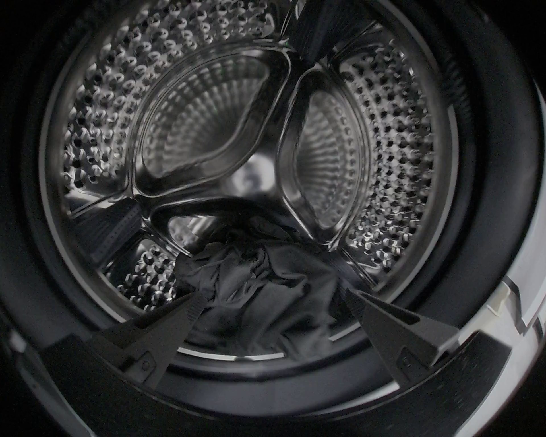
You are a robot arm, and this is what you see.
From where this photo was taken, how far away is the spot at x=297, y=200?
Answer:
25.5 centimetres
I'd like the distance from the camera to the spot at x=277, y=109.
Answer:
19.3 centimetres
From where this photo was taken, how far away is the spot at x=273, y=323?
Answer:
11.5 centimetres
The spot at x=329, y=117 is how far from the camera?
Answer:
26.0 centimetres
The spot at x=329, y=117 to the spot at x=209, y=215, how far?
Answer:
31.0 centimetres
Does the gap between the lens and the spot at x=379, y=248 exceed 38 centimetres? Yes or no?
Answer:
no
